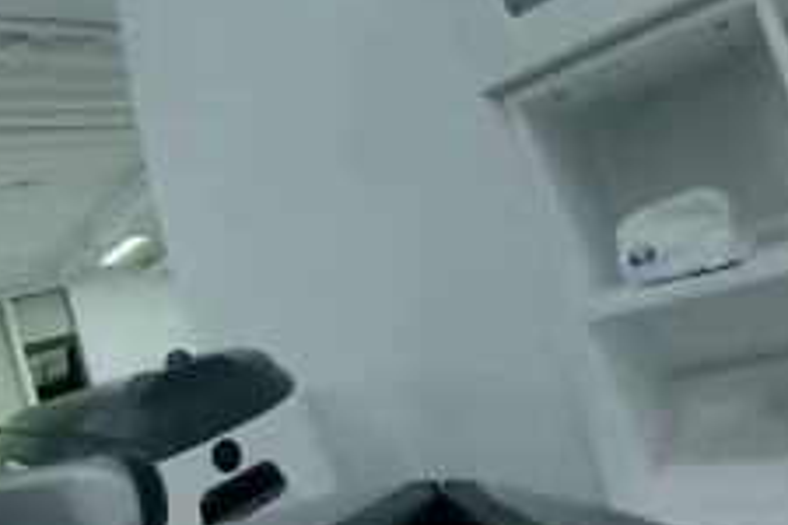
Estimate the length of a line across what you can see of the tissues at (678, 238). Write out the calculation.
Real size ≈ 12.1 cm
Edge pixels: (619, 259), (735, 220)
Size in the image = sqrt((735 - 619)^2 + (259 - 220)^2) = 122 px
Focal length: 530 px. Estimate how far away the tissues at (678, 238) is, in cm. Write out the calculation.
Distance from the camera = focal length * real size / size in the image = 530 * 12.1 / 122 = 52.6 cm
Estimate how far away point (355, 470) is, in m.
1.157
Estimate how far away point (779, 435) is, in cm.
56.2
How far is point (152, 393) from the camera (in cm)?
73.3
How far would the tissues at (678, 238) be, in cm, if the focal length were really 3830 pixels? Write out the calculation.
Distance from the camera = focal length * real size / size in the image = 3830 * 12.1 / 122 = 379.9 cm
